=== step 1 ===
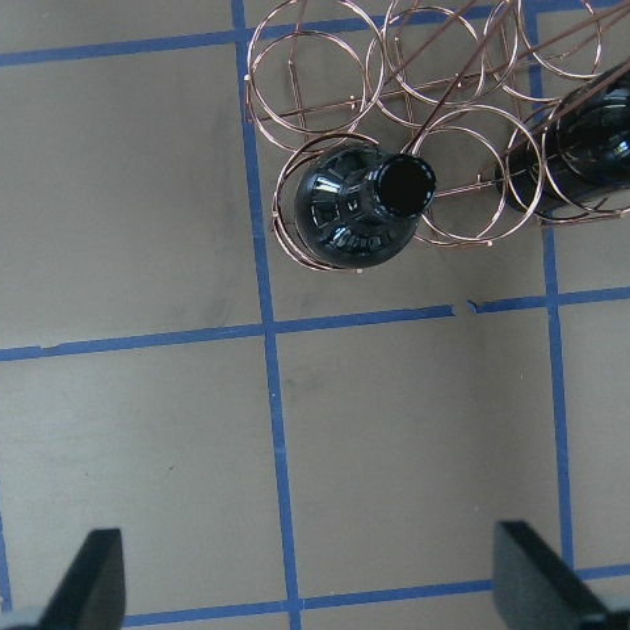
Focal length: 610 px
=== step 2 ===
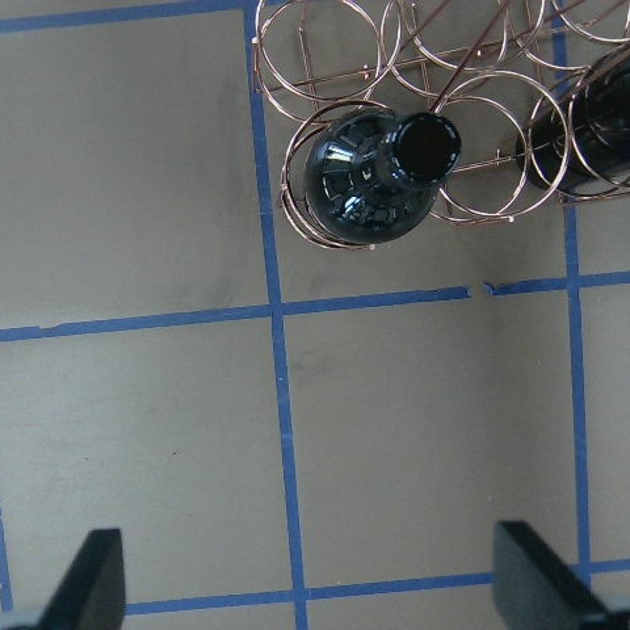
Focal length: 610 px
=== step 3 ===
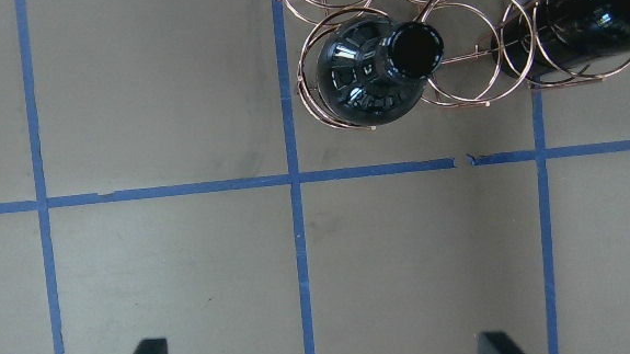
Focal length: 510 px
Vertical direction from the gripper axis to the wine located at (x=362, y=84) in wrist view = Up
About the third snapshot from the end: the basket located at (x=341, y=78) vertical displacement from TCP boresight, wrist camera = 0.22 m up
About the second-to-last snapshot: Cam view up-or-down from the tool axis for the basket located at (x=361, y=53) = Up
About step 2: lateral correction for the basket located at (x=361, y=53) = Right
